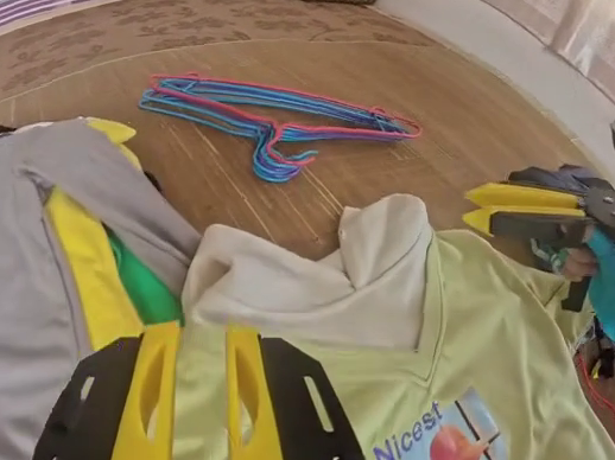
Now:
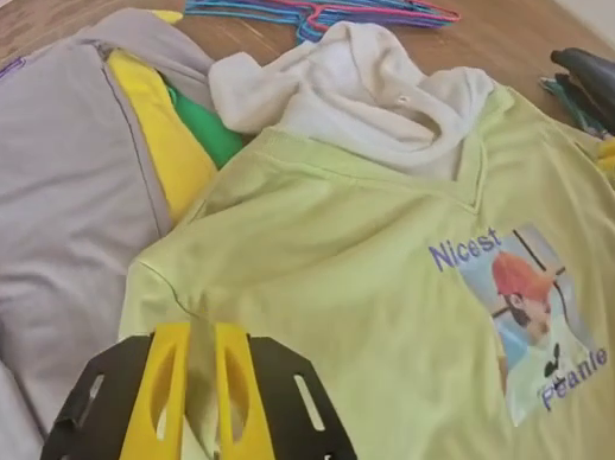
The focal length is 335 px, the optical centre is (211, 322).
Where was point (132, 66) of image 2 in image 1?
[75, 216]
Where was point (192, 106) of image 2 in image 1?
[139, 266]
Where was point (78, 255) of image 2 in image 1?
[20, 448]
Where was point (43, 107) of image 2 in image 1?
out of view
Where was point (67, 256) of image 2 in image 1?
[8, 447]
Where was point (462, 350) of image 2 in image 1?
out of view
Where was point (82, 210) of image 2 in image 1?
[21, 396]
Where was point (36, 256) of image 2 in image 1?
out of view
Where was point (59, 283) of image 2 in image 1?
out of view
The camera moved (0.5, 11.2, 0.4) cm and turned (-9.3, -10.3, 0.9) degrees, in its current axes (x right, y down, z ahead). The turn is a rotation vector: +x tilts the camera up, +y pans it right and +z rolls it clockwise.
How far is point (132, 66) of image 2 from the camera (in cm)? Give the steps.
Match in image 1: (75, 216)
Lens distortion: too large to triangulate
Depth by eye ~ 26.7 cm
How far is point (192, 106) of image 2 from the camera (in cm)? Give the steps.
Match in image 1: (139, 266)
Lens distortion: too large to triangulate
Depth by eye ~ 28.6 cm
